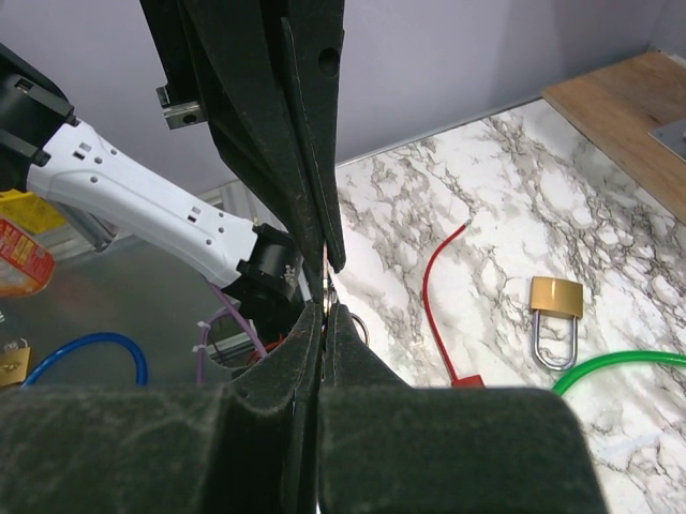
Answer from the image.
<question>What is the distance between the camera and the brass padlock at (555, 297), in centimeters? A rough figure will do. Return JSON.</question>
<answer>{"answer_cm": 49}</answer>
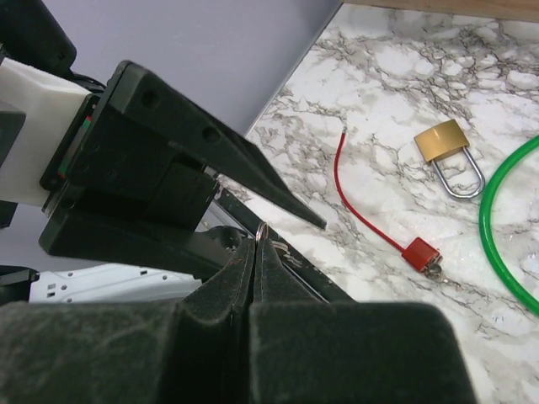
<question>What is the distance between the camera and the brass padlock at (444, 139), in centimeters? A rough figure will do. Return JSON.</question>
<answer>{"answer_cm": 44}</answer>
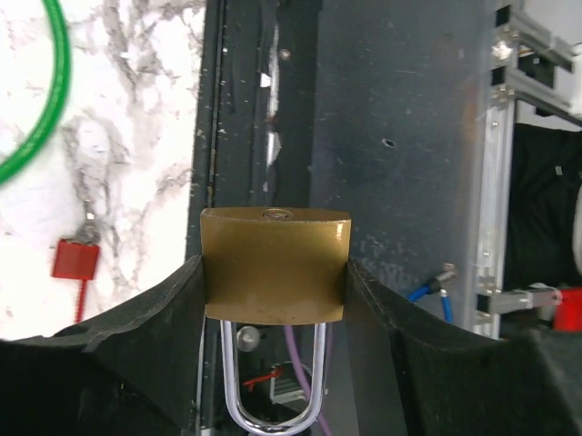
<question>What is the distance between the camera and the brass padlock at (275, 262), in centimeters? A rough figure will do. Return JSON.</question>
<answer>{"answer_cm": 13}</answer>
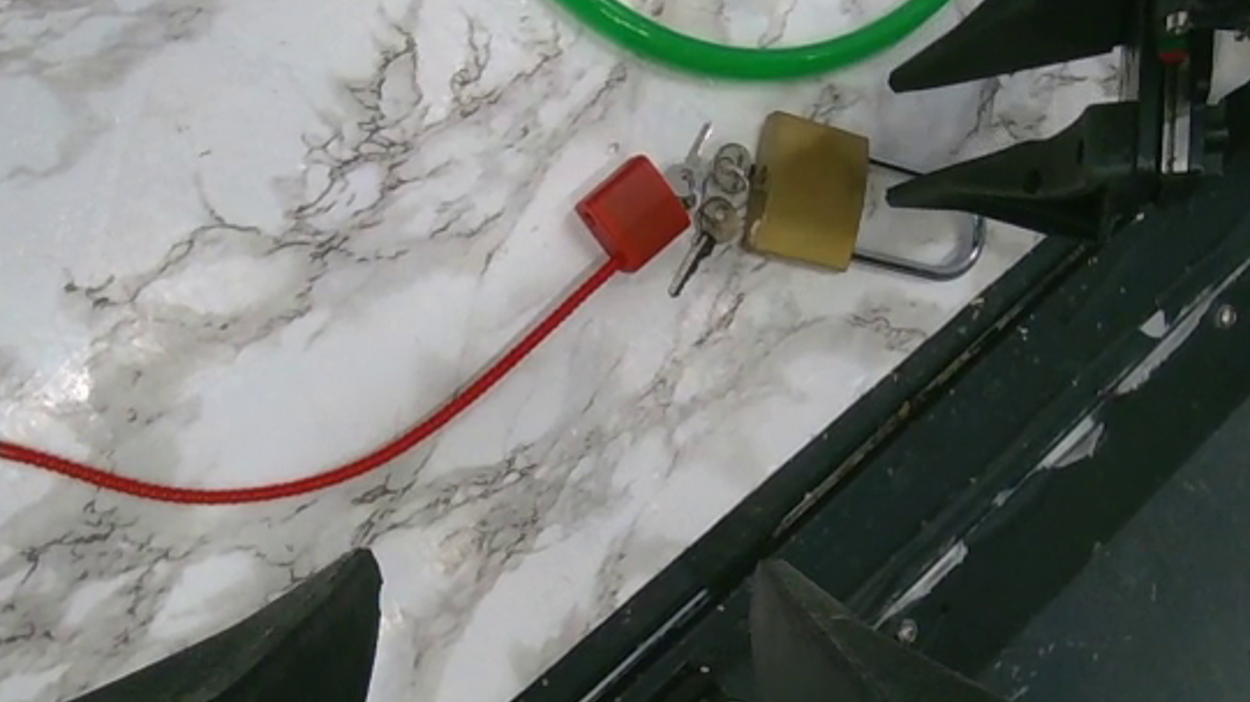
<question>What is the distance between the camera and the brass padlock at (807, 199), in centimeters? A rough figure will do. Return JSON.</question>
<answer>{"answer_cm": 37}</answer>
